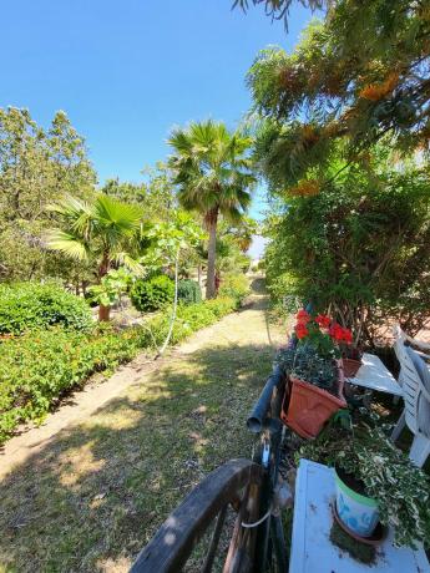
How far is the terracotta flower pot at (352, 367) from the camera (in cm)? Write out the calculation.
Endpoints: (350, 358), (350, 377)
Physical size ≈ 20.0 cm
Apparent size = 377 − 358 = 19 px
Focal length ≈ 290 px
Depth = focal length × physical size / apparent size = 290 × 20.0 / 19 = 305.3 cm
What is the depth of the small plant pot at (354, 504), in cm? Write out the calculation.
Endpoints: (335, 471), (369, 537)
Physical size ≈ 27.7 cm
Apparent size = √((369 − 335)² + (537 − 471)²) = 74 px
Depth = focal length × physical size / apparent size = 290 × 27.7 / 74 = 108.6 cm
